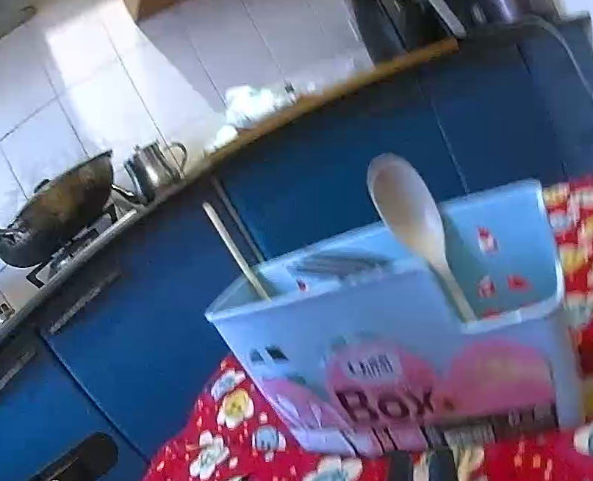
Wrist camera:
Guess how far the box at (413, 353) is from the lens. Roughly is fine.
8 inches from the camera.

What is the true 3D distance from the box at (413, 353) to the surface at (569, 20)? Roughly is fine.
approx 55 inches

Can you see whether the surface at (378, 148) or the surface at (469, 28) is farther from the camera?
The surface at (469, 28) is farther.

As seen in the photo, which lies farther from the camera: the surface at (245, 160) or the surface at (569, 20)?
The surface at (569, 20), by depth.

